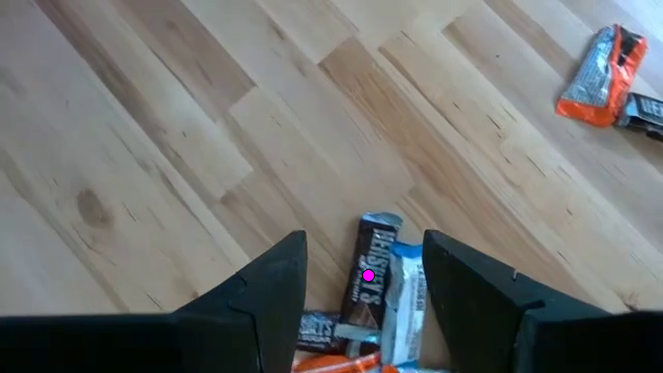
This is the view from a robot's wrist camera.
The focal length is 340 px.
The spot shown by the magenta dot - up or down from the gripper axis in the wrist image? down
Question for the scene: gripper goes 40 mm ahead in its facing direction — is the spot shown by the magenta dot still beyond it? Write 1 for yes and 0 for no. 1
